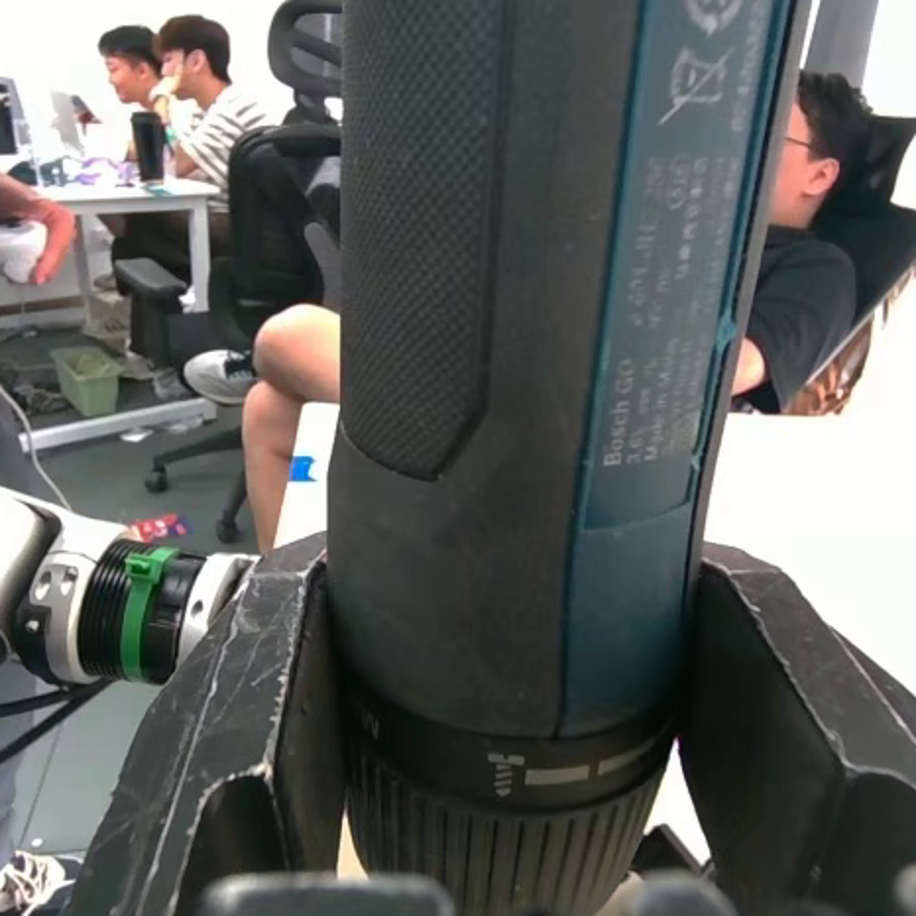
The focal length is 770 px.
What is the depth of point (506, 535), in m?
0.06
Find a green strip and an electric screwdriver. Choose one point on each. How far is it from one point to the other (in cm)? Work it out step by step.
Green strip: pixel (142, 569), depth ~ 31.8 cm
Electric screwdriver: pixel (557, 156), depth ~ 5.4 cm
Gap in the image plane ~ 15.0 cm
Depth gap = 31.8 - 5.4 = 26.4 cm
Total distance = sqrt(gap in the image plane**2 + depth gap**2) = sqrt(15.0**2 + 26.4**2) = 30.4 cm
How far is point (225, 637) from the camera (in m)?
0.07
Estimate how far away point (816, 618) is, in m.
0.07
